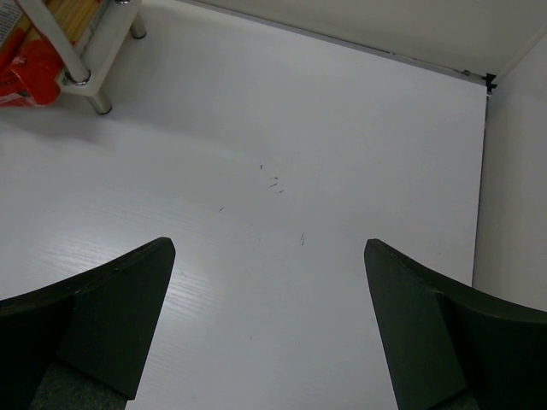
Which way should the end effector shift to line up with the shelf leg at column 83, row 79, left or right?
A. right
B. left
B
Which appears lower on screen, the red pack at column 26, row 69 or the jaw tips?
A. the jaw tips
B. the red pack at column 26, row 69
A
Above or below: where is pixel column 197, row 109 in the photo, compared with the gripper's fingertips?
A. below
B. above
B
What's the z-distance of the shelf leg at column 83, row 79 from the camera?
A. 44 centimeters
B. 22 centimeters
A
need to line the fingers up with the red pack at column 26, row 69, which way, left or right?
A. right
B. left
B
